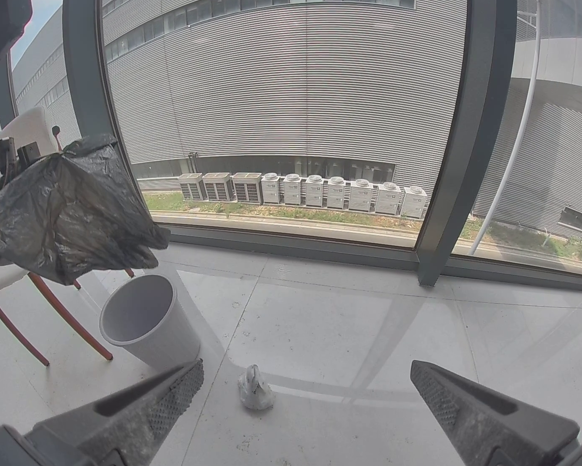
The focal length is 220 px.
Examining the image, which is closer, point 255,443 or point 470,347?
point 255,443

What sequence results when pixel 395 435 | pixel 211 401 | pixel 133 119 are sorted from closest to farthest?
pixel 395 435 < pixel 211 401 < pixel 133 119

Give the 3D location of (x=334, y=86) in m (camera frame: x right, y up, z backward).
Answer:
(0.124, 0.447, -0.600)

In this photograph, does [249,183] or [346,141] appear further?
[249,183]

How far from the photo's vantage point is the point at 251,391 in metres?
0.440

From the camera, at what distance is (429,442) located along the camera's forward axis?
326mm

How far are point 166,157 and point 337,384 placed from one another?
42.36 inches

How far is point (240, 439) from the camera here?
0.388m

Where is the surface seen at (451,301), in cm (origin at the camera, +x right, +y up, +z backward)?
(60.4, -24.7, -67.5)

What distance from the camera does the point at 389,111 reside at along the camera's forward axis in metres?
0.595

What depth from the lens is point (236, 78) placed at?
0.647 meters

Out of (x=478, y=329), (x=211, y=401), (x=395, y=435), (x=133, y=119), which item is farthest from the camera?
(x=133, y=119)

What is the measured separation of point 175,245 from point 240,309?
565 millimetres

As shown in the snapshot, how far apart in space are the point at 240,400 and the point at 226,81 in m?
0.969

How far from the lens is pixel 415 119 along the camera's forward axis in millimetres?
584

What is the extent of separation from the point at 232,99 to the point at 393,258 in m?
0.835

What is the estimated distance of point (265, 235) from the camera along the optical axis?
0.974 m

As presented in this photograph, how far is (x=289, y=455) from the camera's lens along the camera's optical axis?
354mm

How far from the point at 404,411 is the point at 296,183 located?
31.68 inches

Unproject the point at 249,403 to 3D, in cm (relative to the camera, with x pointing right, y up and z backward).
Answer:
(-11.1, -41.7, -44.4)

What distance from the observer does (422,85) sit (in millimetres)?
521

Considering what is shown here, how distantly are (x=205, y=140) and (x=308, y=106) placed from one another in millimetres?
413

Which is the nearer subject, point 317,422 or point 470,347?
point 317,422
